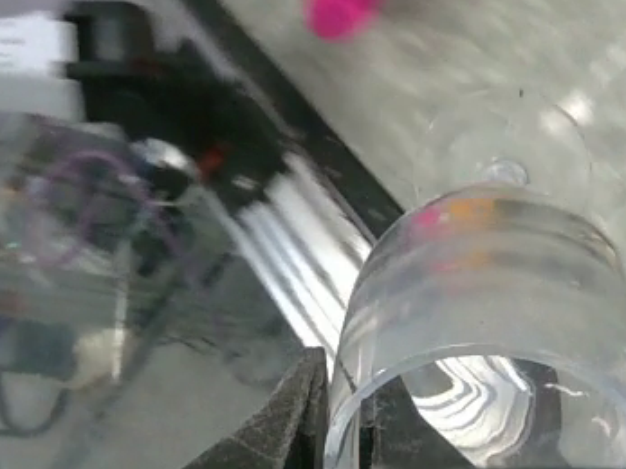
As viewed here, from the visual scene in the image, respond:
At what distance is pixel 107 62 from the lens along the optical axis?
1.732ft

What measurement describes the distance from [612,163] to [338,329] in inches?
8.84

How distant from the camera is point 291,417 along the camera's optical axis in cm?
10.1

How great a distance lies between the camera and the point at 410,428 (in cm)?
9.6

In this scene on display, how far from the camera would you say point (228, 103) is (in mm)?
642

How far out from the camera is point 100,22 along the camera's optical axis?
541 millimetres

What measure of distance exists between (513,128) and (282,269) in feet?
0.696

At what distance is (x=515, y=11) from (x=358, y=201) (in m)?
0.177

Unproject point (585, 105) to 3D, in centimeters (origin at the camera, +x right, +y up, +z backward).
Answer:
(17.5, 8.3, -44.6)

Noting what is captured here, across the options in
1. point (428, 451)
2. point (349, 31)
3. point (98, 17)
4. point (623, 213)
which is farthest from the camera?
point (349, 31)

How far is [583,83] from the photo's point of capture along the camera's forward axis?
1.476 ft

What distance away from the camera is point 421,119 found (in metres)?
0.522

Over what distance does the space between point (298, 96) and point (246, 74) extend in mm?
69

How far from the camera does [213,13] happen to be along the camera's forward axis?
69.4cm

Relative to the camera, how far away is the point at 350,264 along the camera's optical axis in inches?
20.96

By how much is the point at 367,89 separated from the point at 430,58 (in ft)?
0.186

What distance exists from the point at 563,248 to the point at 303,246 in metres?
0.431

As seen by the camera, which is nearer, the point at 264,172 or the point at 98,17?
the point at 98,17

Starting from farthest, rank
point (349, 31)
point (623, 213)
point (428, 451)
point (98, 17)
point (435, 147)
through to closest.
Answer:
point (349, 31)
point (98, 17)
point (435, 147)
point (623, 213)
point (428, 451)

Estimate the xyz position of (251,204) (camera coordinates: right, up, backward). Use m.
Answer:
(-0.050, 0.024, -0.605)

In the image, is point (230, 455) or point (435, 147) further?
point (435, 147)

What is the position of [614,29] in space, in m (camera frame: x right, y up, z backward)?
(0.193, 0.131, -0.444)

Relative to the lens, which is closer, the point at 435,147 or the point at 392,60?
the point at 435,147
